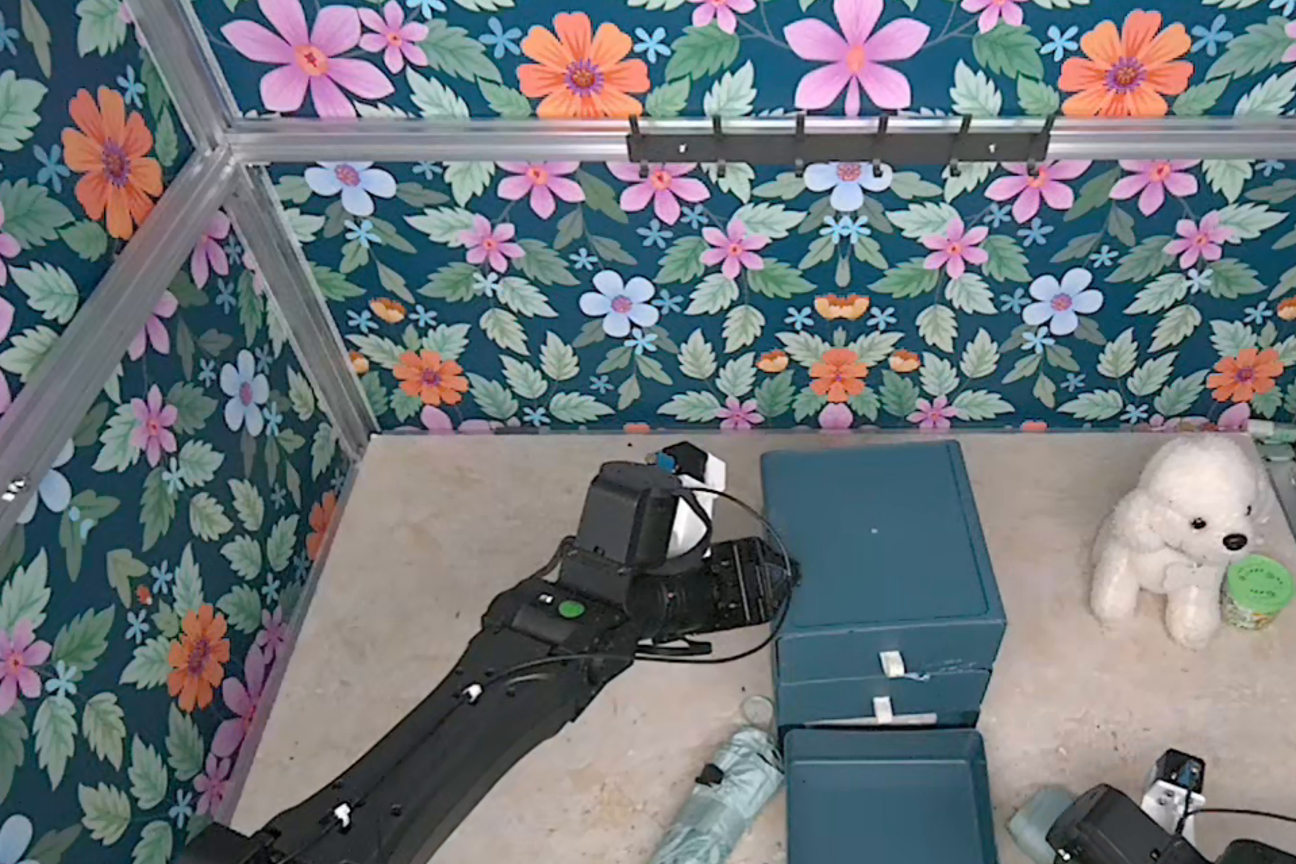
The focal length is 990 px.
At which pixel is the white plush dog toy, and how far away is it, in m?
(1199, 506), 0.923 m
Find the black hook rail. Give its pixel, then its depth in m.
(883, 149), 0.936 m
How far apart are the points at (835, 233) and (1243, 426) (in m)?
0.587
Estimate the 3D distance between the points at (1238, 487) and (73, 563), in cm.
101.0
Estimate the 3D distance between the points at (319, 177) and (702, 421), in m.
0.492
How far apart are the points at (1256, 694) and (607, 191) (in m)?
0.832
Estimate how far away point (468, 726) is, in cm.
52.5
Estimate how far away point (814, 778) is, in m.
0.940
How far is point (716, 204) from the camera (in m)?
1.026
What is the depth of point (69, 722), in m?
0.791
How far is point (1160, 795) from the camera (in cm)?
77.3
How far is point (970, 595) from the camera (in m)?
0.806
